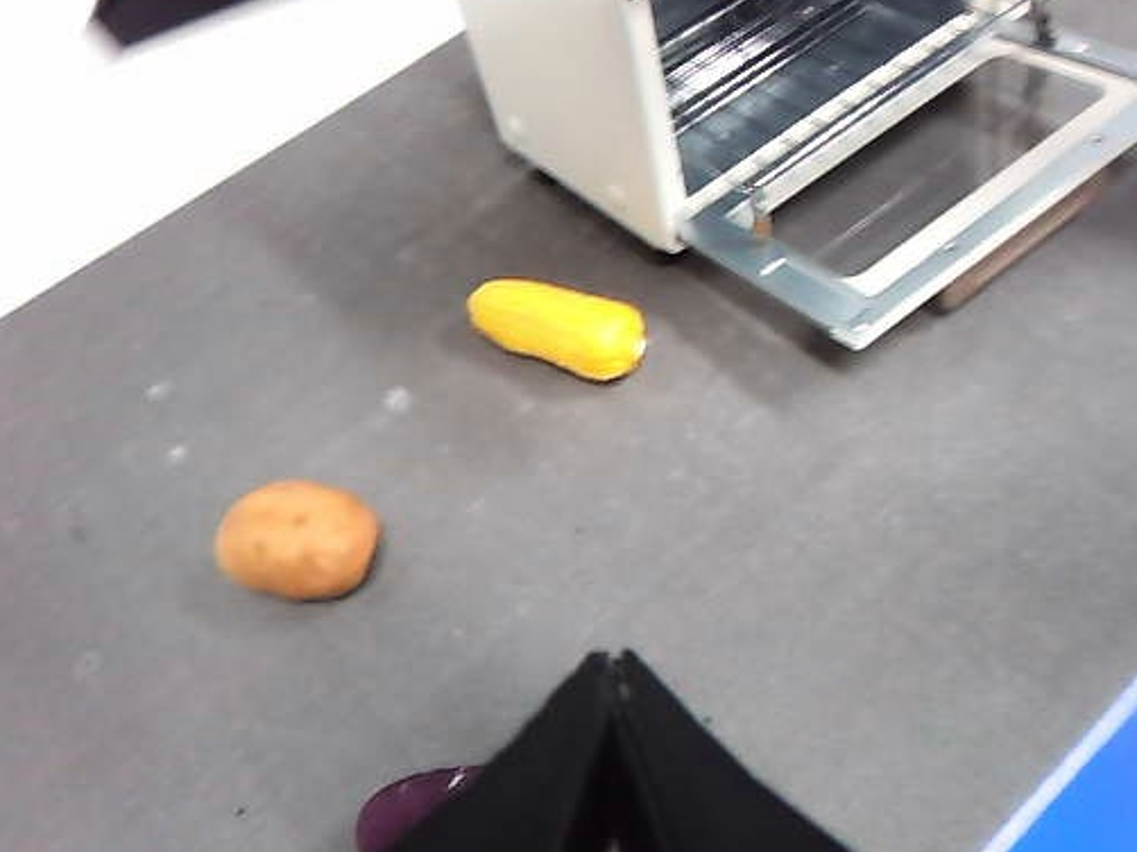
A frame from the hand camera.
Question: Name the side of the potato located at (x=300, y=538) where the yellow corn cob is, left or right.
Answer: right

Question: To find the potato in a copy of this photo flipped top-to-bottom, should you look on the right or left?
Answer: left

